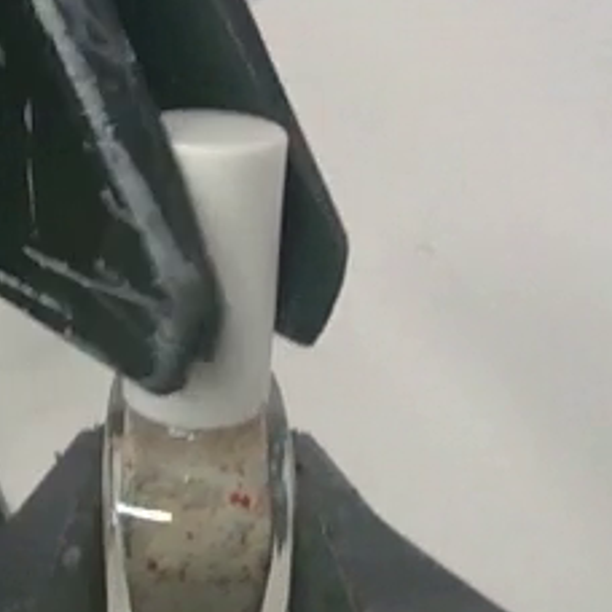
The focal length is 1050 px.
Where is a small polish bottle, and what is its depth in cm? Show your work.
Pixel: (194, 460)
Edges: (108, 418), (283, 418)
Size in the image = 283 - 108 = 175 px
Physical size: about 1.9 cm
Distance from the camera = focal length * physical size / size in the image = 1050 * 1.9 / 175 = 11.4 cm
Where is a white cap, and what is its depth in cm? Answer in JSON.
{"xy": [232, 157], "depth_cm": 10.3}
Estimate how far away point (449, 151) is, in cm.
63.3
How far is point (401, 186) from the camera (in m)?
0.63
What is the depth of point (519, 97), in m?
0.64
